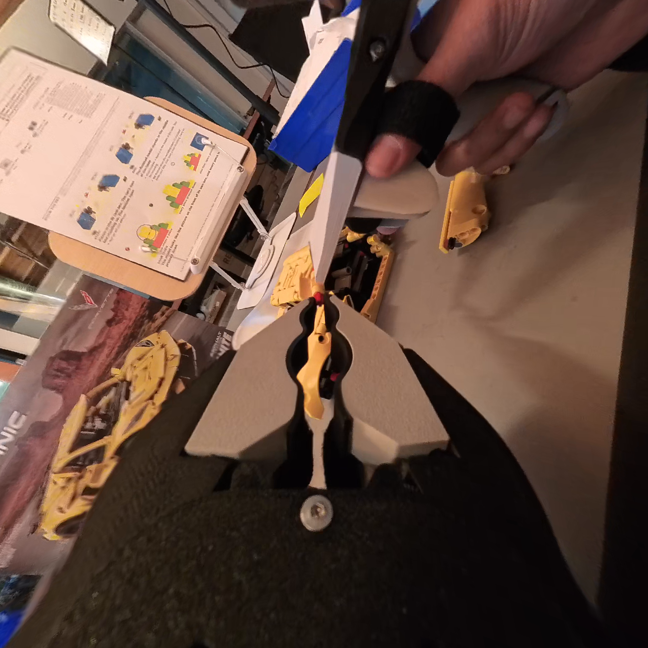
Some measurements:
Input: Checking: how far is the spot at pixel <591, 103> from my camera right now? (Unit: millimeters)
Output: approximately 167 mm
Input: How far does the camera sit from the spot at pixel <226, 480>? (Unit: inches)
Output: approximately 2.3 in
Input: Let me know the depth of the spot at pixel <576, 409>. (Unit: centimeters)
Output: approximately 11.8 cm
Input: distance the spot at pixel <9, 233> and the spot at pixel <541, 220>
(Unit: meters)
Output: approximately 5.360 m
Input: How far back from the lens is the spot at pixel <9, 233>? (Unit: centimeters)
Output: approximately 343.5 cm
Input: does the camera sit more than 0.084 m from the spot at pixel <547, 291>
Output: yes
